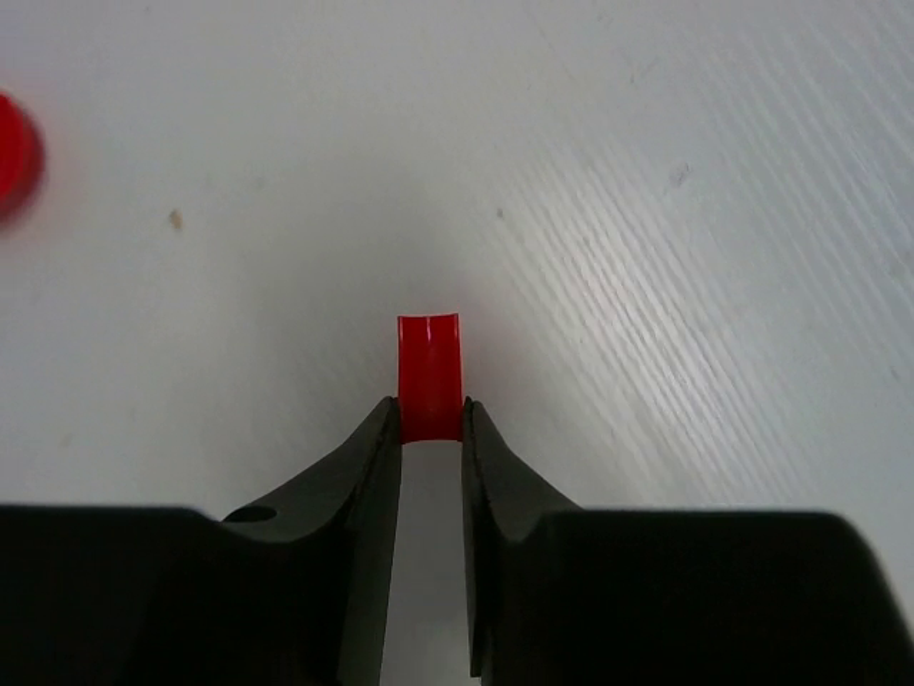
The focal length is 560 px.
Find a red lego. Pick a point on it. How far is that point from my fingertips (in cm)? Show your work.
Where the fingertips would meet: pixel (433, 413), depth ≈ 14.9 cm
Red lego: pixel (432, 365), depth ≈ 14.6 cm
Forward = object depth - fingertip depth = 14.6 - 14.9 = -0.3 cm
Right of the fingertips ≈ 0.0 cm
Down from the fingertips ≈ -1.3 cm
Distance = √(forward² + right² + down²) = √((-0.3)² + 0.0² + (-1.3)²) = 1.3 cm
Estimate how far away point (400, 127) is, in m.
0.17
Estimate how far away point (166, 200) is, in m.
0.17
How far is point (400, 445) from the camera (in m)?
0.12
